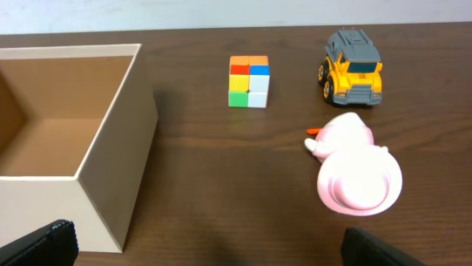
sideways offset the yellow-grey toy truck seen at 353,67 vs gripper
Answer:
17.2 centimeters to the right to line up with the yellow-grey toy truck seen at 353,67.
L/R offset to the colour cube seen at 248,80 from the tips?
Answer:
5.0 centimeters to the right, more or less.
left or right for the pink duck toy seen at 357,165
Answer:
Right, as far as I can tell.
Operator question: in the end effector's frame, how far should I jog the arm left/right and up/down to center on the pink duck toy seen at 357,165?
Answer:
To center the pink duck toy seen at 357,165 on the tool axis, the gripper moves 12.1 centimeters to the right and 4.0 centimeters down.
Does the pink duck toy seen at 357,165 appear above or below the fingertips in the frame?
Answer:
In the frame, the pink duck toy seen at 357,165 is above the fingertips.
